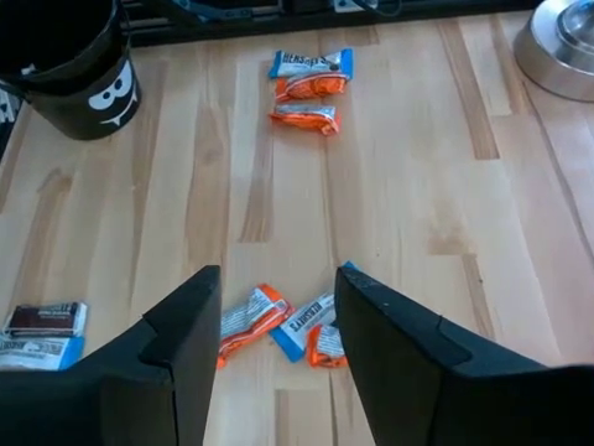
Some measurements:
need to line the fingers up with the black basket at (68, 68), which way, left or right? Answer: The black basket at (68, 68)? left.
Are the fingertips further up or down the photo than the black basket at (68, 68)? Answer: In the photo, the fingertips appear further down.
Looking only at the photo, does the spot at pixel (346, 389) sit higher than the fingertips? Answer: No.
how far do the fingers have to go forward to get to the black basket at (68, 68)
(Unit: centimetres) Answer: 29.2 cm more.
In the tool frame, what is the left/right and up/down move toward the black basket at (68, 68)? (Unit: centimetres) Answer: Go 17.5 cm left and 5.7 cm up.
